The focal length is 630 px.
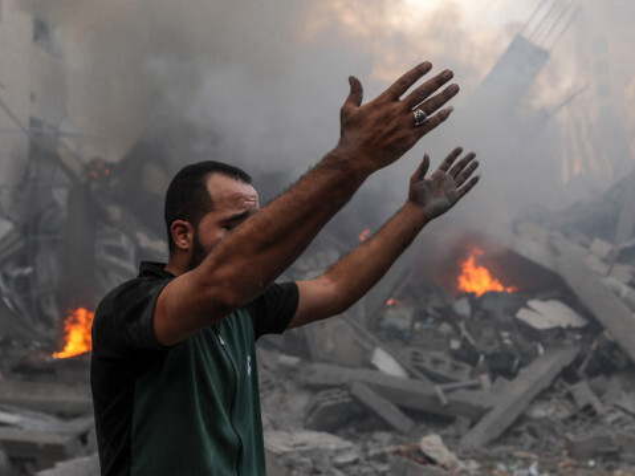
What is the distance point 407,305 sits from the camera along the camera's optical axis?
10301 millimetres

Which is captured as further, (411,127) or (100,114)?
(100,114)

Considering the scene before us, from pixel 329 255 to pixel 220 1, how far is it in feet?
15.5

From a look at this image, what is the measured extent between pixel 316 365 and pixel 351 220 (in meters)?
4.17

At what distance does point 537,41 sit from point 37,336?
10.6 metres

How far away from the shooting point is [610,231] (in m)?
12.0

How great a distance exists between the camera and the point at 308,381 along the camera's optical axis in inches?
321

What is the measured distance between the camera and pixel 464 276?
10.6 m

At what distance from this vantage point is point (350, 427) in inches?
301

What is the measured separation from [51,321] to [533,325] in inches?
285

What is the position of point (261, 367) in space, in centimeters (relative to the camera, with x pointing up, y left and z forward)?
(-179, 76, 869)

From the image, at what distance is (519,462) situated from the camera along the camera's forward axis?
6613 mm

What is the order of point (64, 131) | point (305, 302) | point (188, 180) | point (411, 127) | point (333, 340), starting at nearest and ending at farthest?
point (411, 127) < point (188, 180) < point (305, 302) < point (333, 340) < point (64, 131)

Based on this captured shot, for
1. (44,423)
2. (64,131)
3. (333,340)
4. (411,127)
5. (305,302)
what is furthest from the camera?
(64,131)

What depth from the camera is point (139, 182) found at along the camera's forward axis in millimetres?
11439

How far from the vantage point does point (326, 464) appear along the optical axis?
241 inches

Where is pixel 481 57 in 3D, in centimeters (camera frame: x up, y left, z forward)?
(340, -310, 1178)

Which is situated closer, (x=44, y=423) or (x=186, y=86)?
(x=44, y=423)

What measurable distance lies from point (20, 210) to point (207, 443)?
392 inches

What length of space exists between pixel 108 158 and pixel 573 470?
868 cm

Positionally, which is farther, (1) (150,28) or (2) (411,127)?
(1) (150,28)

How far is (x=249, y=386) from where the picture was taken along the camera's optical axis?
1.64 meters

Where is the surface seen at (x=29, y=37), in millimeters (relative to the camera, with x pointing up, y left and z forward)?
(3126, 4488, 9997)
